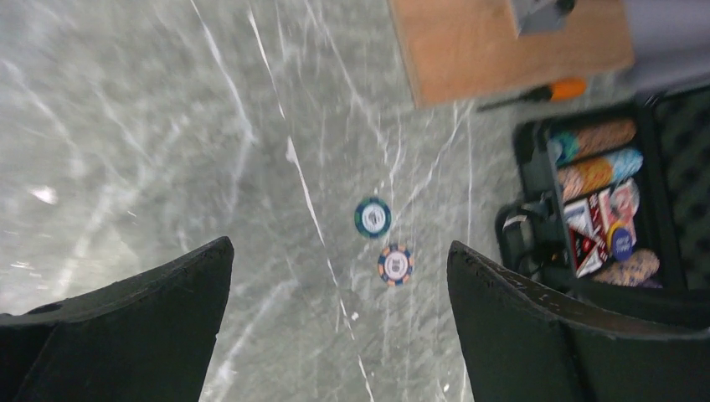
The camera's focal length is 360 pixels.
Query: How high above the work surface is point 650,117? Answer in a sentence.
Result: Relative to the work surface, the height of point 650,117 is 57 millimetres.
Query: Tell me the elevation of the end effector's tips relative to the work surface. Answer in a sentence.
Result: The tool tip's height over the work surface is 174 millimetres.
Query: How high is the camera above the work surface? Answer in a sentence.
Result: The camera is 311 millimetres above the work surface.
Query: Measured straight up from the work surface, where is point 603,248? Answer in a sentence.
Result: Relative to the work surface, the height of point 603,248 is 25 millimetres.
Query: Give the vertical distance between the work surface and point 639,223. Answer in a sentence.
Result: Relative to the work surface, the height of point 639,223 is 32 millimetres.
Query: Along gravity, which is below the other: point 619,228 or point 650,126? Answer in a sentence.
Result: Of point 619,228 and point 650,126, point 619,228 is lower.
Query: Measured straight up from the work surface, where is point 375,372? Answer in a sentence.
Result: Relative to the work surface, the height of point 375,372 is 0 millimetres.
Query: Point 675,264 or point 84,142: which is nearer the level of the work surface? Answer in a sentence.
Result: Of point 675,264 and point 84,142, point 84,142 is lower.
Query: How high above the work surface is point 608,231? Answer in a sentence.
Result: Relative to the work surface, the height of point 608,231 is 26 millimetres.
